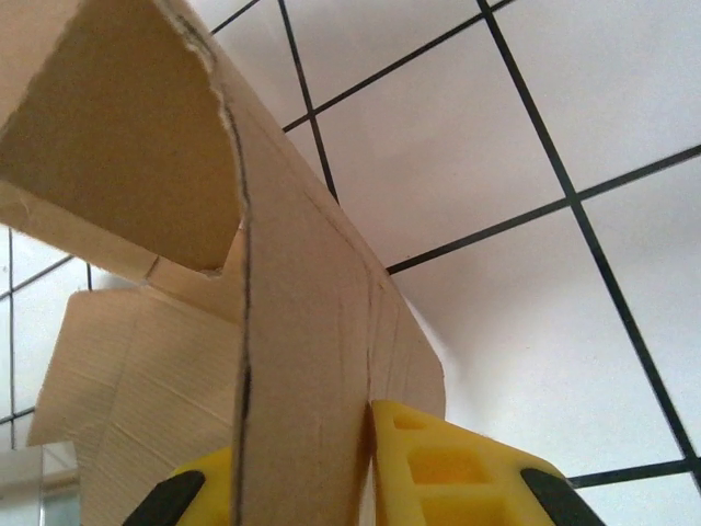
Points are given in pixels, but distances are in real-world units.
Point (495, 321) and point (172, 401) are 17.9 cm apart.
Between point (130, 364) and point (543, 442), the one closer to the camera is point (543, 442).
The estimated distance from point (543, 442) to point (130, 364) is 22.6 cm.
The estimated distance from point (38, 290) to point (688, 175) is 40.9 cm.
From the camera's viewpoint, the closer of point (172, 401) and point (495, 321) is point (495, 321).
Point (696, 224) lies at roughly 15.2 cm from the camera.
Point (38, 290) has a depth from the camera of 33.3 cm.
